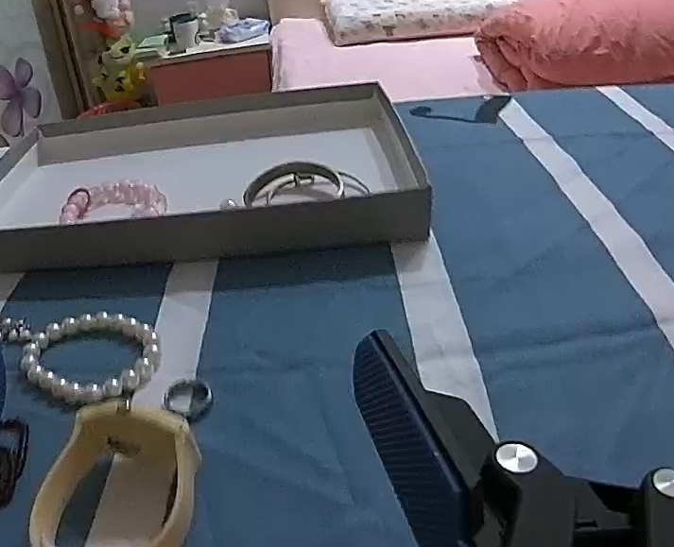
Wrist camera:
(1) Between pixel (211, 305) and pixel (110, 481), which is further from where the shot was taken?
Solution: I'd go with pixel (211, 305).
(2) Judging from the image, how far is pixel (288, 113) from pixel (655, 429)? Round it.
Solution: ~39 centimetres
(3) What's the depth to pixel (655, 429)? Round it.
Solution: 22 centimetres or so.
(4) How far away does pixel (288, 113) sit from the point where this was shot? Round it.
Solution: The camera is 49 centimetres from pixel (288, 113).
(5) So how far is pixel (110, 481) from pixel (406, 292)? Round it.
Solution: Looks like 17 centimetres.
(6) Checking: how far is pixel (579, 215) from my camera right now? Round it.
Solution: About 35 centimetres.
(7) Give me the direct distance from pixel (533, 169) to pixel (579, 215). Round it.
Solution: My estimate is 7 centimetres.
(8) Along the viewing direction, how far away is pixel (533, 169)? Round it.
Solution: Roughly 41 centimetres.
